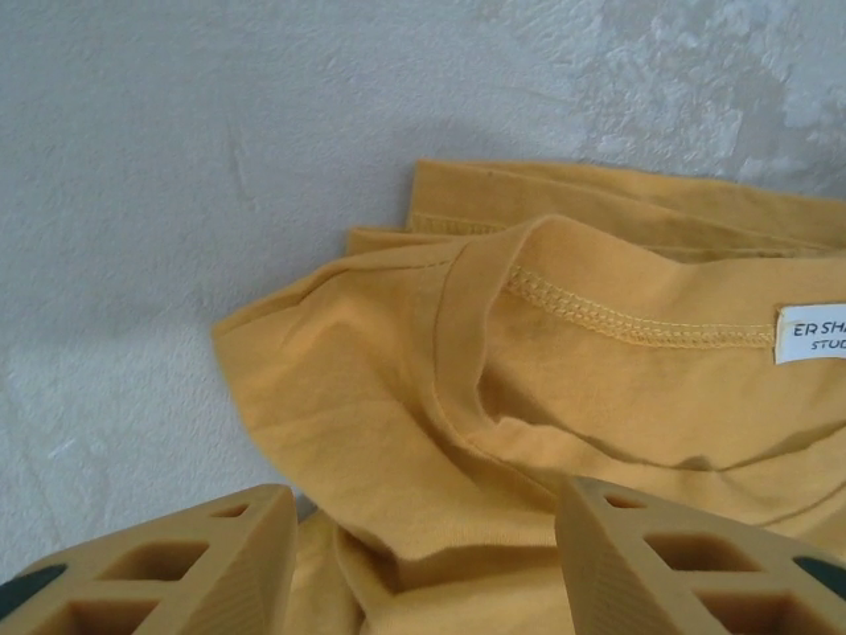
Q1. With respect to the TCP, which is closer, the small white neck label at 810,331 or the inside-out t-shirt at 395,396? Tell me briefly.
A1. The inside-out t-shirt is nearest.

